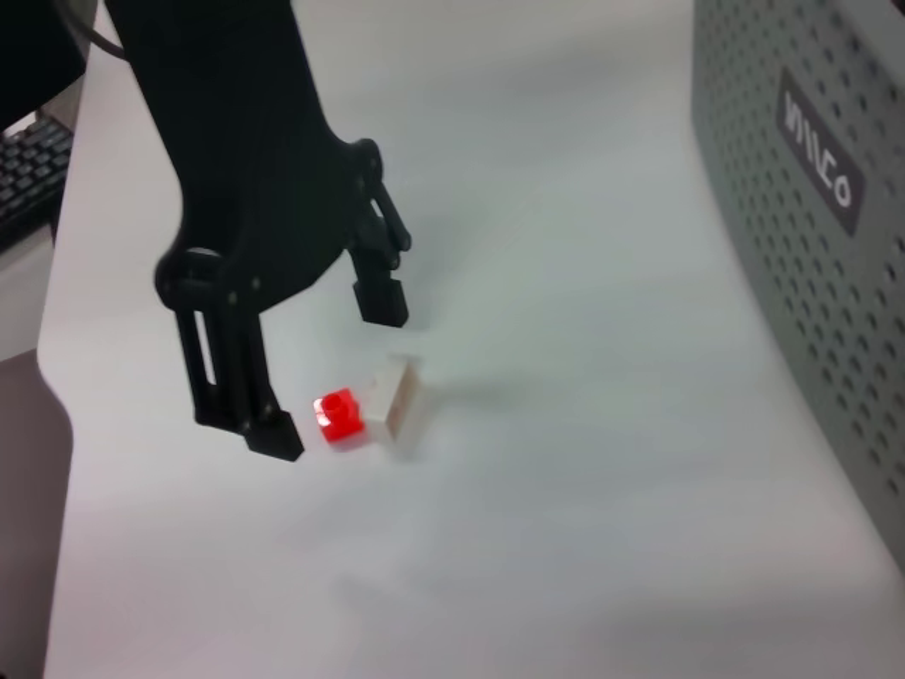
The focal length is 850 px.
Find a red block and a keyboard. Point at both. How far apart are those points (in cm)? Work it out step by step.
Red block: at (340, 413), depth: about 33.1 cm
Keyboard: at (34, 171), depth: about 76.1 cm
Difference in the image plane: about 37.4 cm
Depth difference = 76.1 - 33.1 = 43.0 cm
Straight-line distance = sqrt(difference in the image plane^2 + depth difference^2) = sqrt(37.4^2 + 43.0^2) = 57.0 cm
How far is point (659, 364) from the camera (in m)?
0.333
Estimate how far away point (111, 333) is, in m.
0.393
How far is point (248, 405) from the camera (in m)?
0.246
